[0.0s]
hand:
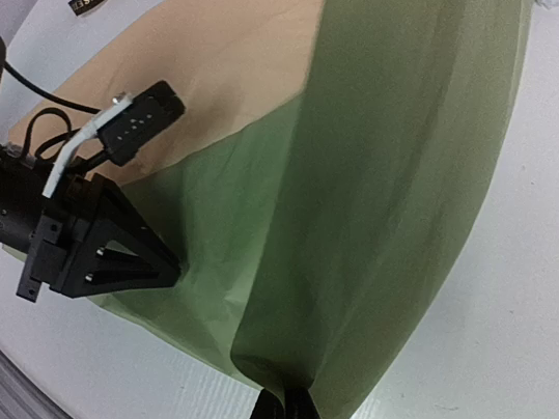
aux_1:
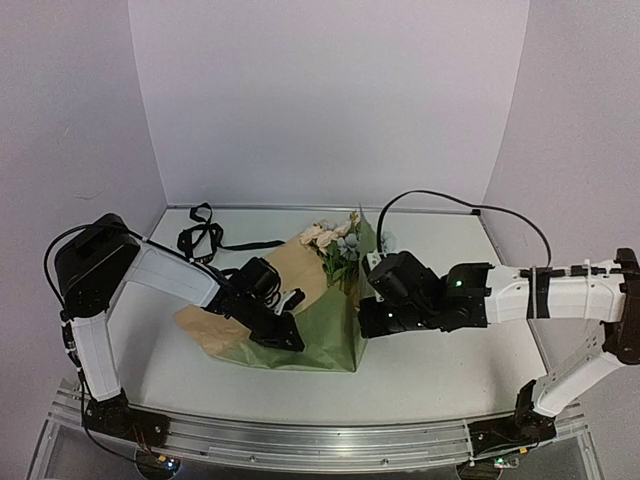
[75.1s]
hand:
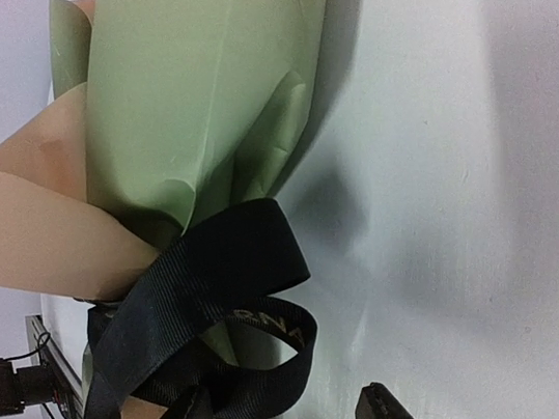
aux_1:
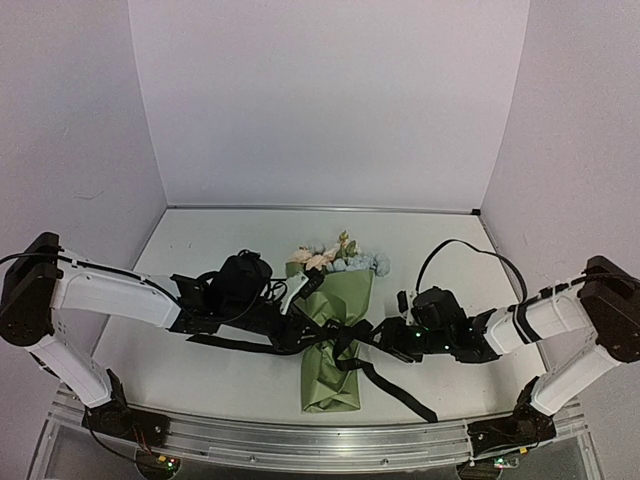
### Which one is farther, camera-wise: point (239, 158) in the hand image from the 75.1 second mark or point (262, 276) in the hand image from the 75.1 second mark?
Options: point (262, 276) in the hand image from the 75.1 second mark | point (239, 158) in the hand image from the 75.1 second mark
point (239, 158) in the hand image from the 75.1 second mark

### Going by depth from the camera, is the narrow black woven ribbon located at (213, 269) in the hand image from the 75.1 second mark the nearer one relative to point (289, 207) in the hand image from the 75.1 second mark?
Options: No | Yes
Yes

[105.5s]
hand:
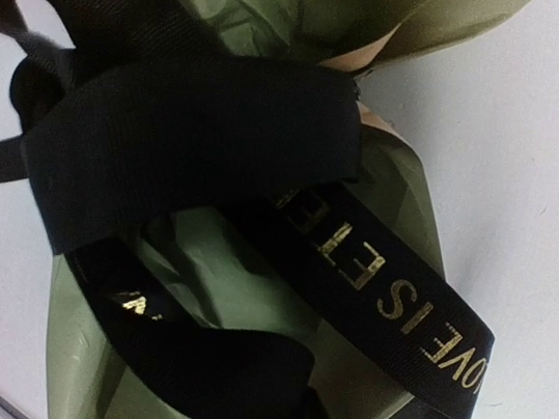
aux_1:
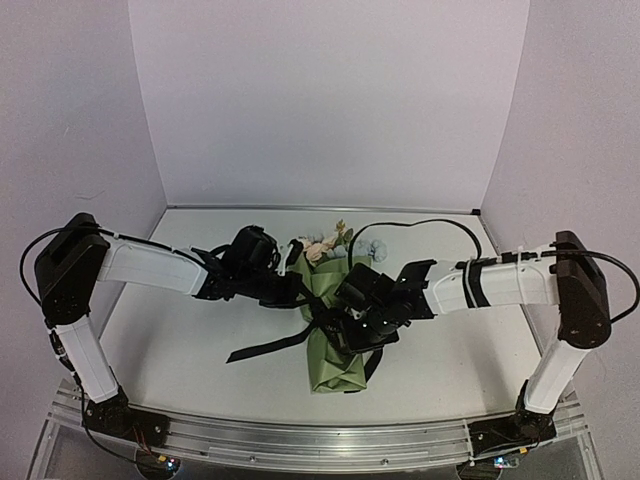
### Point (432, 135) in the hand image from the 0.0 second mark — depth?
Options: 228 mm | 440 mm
228 mm

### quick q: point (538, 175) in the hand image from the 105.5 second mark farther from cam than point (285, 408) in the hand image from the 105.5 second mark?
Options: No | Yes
Yes

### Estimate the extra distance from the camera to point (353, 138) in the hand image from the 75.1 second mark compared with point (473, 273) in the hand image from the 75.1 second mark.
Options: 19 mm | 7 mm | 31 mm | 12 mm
31 mm

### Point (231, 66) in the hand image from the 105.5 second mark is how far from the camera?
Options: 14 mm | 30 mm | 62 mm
62 mm

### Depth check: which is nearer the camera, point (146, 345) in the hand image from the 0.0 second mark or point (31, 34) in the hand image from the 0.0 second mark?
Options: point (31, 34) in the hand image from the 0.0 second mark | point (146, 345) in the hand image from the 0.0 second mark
point (146, 345) in the hand image from the 0.0 second mark

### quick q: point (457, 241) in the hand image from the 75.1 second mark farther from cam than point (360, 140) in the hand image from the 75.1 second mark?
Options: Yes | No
No

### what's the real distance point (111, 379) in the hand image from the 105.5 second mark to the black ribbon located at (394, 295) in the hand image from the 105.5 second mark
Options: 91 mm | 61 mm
91 mm

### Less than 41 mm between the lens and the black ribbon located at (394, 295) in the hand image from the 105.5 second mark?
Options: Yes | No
No

